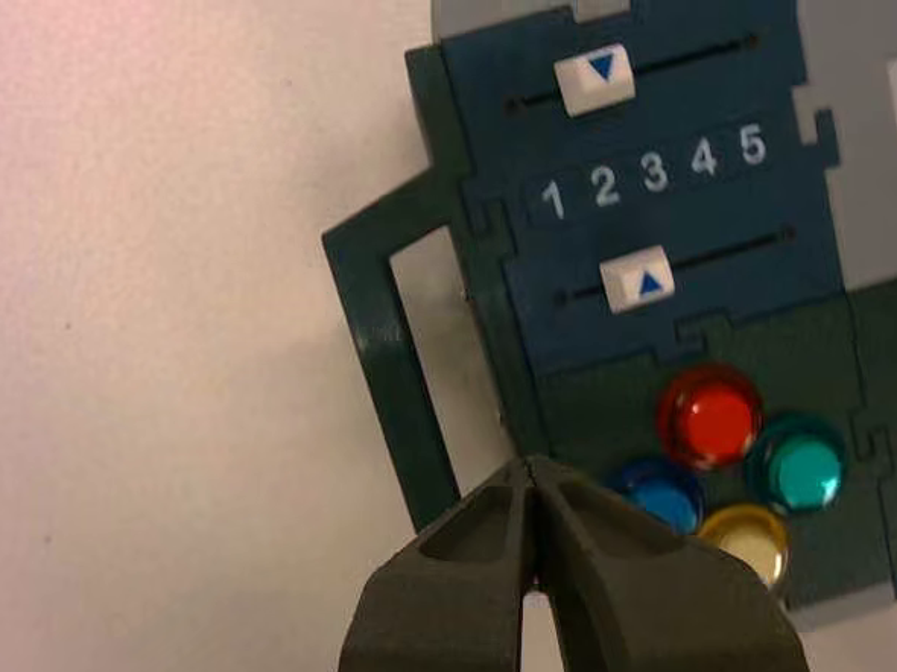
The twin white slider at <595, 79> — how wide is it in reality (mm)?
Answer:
I'd estimate 19 millimetres.
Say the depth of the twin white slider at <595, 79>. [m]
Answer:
0.168 metres from the camera.
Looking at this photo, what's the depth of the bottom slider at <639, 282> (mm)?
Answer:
Looks like 178 millimetres.
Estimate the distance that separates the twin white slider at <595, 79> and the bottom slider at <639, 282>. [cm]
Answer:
Best guess: 5.3 centimetres.
